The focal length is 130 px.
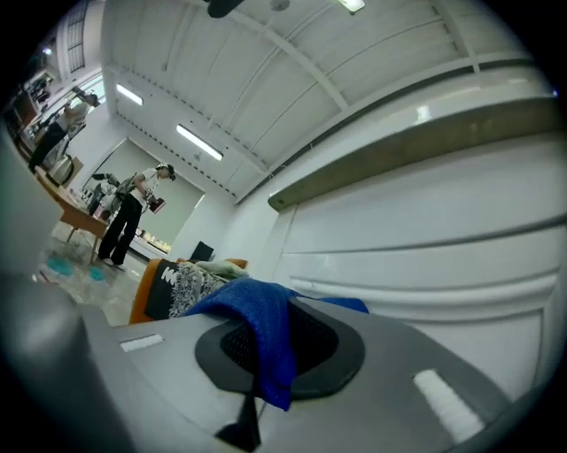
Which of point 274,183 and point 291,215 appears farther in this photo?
point 274,183

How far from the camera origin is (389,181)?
11.2 centimetres

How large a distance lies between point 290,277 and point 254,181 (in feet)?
10.575

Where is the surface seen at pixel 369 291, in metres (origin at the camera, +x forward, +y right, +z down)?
(0.082, 0.062, 0.045)

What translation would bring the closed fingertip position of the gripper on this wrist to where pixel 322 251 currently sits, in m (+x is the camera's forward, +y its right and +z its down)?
(0.027, 0.048, -0.030)

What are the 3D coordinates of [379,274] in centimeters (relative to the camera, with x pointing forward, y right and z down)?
(8.3, 7.0, 3.3)

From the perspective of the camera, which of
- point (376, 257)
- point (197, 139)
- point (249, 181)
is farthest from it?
point (249, 181)

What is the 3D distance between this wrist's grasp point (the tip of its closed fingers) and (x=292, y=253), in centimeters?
6.6

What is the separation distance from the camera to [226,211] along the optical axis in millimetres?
3742

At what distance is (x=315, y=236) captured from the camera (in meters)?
0.152

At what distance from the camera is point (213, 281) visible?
44.2 centimetres

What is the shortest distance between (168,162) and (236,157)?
230.4 cm

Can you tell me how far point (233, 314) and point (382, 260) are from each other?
0.109m

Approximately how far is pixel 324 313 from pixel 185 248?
3879mm

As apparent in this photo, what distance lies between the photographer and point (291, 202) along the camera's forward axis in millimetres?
224

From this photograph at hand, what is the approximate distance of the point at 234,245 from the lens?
2.146 metres

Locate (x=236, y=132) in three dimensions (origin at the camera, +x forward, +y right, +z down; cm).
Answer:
(217.4, -91.0, -188.4)

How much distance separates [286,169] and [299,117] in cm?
88.2

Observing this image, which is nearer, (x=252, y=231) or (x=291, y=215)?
(x=291, y=215)

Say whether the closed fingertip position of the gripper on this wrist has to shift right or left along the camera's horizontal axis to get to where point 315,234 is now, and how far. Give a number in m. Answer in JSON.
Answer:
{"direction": "right", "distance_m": 0.045}

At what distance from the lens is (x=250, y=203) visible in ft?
9.366

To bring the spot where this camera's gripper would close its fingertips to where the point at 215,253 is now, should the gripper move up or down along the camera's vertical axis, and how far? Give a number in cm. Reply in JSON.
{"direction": "down", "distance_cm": 49.9}

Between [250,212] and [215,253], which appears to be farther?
[215,253]

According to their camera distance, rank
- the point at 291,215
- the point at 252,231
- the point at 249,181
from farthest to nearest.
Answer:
the point at 249,181
the point at 252,231
the point at 291,215

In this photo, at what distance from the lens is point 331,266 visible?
0.382 feet

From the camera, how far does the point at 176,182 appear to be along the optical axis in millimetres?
3126

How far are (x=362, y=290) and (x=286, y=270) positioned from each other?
8.9 cm
